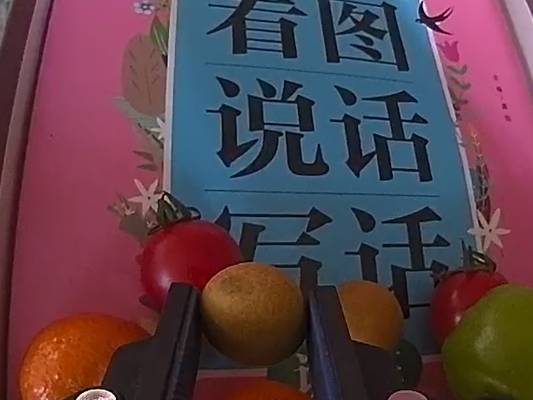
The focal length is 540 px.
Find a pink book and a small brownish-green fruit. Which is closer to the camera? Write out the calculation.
Pink book: at (96, 106), depth ≈ 17.7 cm
Small brownish-green fruit: at (253, 313), depth ≈ 11.2 cm
Comparison: 11.2 < 17.7
Answer: small brownish-green fruit
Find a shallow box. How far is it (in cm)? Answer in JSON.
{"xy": [26, 54], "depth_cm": 16.8}
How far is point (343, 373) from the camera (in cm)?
8.8
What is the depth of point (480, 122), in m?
0.211
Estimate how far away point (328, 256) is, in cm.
17.1
